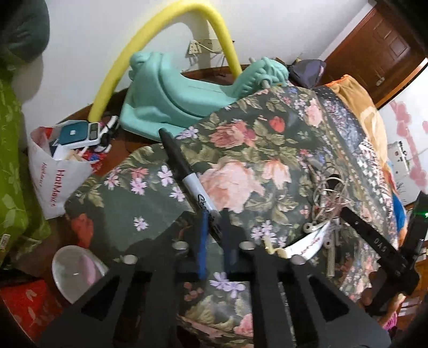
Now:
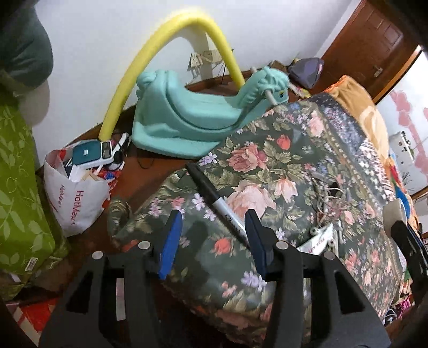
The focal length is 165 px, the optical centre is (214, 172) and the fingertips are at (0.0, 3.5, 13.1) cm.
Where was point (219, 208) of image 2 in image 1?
[190, 187]
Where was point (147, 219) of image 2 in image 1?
[100, 190]
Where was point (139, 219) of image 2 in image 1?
[92, 189]
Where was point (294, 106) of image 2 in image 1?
[291, 90]
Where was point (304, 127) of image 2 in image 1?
[301, 114]
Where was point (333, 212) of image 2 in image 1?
[332, 207]
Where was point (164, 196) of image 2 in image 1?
[126, 165]
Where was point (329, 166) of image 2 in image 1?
[327, 157]
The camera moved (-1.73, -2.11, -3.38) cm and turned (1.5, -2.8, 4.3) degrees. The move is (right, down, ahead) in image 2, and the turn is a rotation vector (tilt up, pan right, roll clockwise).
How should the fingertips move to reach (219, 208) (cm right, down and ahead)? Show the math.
Match in image 1: (190, 187)
Lens distortion: small
Corrected for the turn = (190, 187) rotated by (-1.5, 2.8, -4.3) degrees = (199, 193)
Shift in x = 199 − 219 = -20 px
Pixels from centre = 199 − 214 = -15 px
Depth = (focal length × move right − pixels from centre × move ahead) ÷ shift = (165 × (-1.73) − (-15) × (-3.38)) ÷ (-20) = (-285.45 − 50.7) ÷ (-20) = -336.15 ÷ (-20) = 16.8 cm
Right of the camera = (x − centre x) × depth ÷ focal length = (219 − 214) × 16.8 ÷ 165 = 0.5 cm
Down from the camera = (y − centre y) × depth ÷ focal length = (208 − 172) × 16.8 ÷ 165 = 3.7 cm
Offset = (right, down, depth) − fingertips = (0.5, 3.7, 16.8) − (0.0, 3.5, 13.1) = (0.5, 0.2, 3.7) cm
Between the fingers? no
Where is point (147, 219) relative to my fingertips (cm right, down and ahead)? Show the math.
Match in image 1: (100, 190)
Lens distortion: too large to triangulate
Depth by eye ≈ 14.0 cm
Right of the camera ≈ -6.2 cm
Down from the camera ≈ 4.4 cm
Offset = (right, down, depth) − fingertips = (-6.2, 4.4, 14.0) − (0.0, 3.5, 13.1) = (-6.2, 0.9, 0.9) cm
Between the fingers? no
